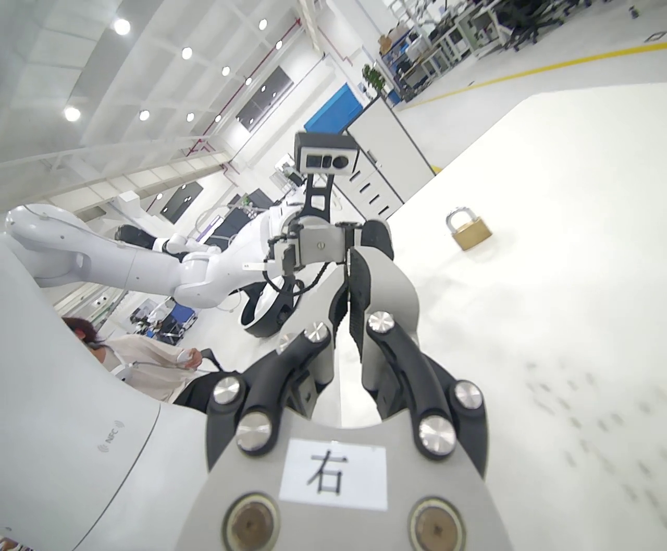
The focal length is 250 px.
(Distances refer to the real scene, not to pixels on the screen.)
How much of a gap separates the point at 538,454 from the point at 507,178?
37.1 cm

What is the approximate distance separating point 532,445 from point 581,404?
4.5 centimetres

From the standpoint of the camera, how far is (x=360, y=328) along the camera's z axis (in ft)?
0.36

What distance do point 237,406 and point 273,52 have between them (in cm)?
732.3

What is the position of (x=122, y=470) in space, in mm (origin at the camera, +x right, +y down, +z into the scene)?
(-253, 244, 260)

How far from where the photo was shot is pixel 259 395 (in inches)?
2.59

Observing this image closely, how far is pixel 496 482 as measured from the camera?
0.543 feet

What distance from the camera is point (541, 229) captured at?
28.0cm

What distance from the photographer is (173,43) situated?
3.33 m

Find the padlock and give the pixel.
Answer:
(470, 229)

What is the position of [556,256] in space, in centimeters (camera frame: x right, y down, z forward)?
(22.1, -0.6, 24.5)

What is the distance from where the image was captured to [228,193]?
226.98 inches

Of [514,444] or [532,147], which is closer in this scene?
[514,444]

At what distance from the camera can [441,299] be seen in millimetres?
324

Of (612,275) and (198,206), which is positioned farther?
(198,206)

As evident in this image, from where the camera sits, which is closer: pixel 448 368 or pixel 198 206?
pixel 448 368

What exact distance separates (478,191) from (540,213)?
143 millimetres

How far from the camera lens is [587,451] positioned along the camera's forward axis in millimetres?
141
